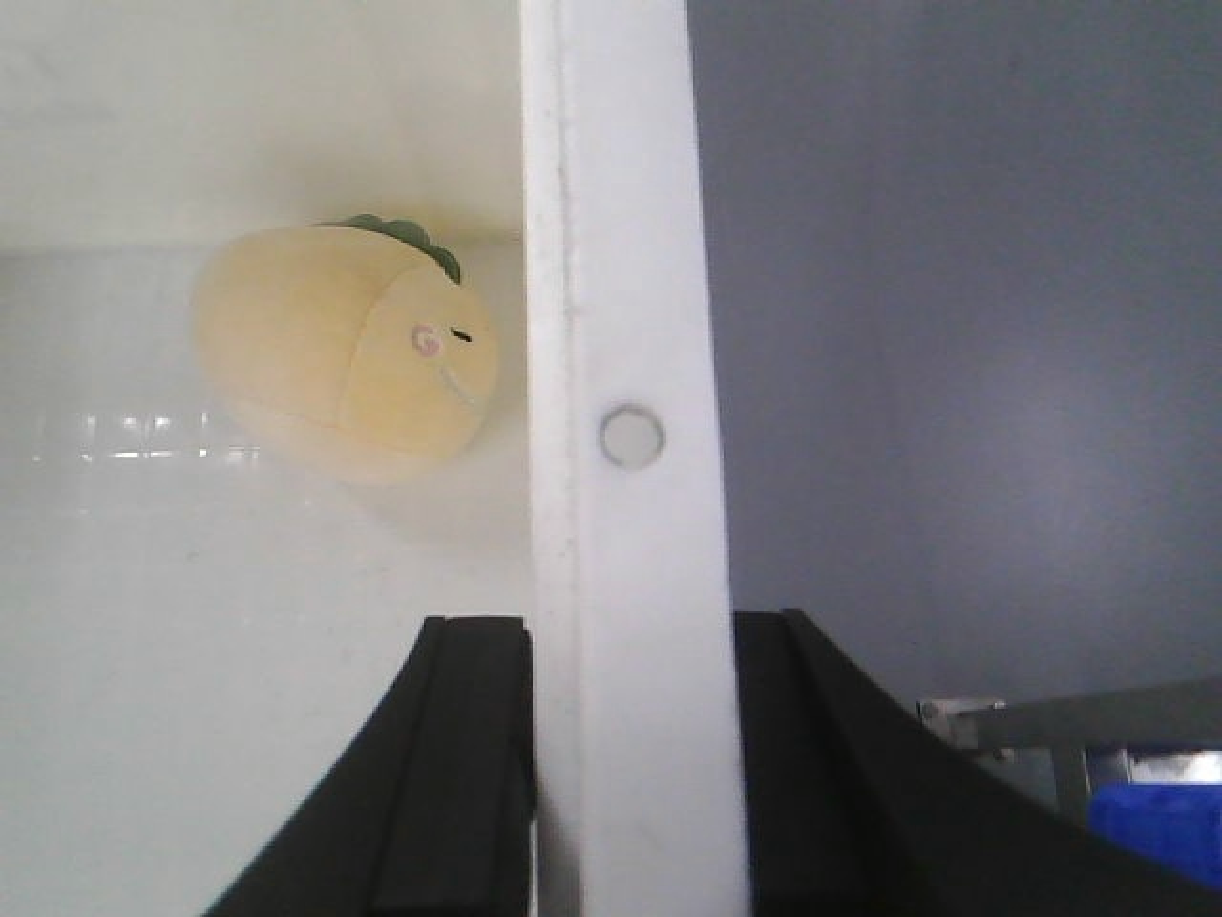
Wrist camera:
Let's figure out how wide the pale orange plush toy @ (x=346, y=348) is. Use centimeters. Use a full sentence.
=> To grasp the pale orange plush toy @ (x=346, y=348), the gripper must open about 8.4 centimeters.
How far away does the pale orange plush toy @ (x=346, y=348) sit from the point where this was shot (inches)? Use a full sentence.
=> In camera coordinates, the pale orange plush toy @ (x=346, y=348) has a depth of 10.6 inches.
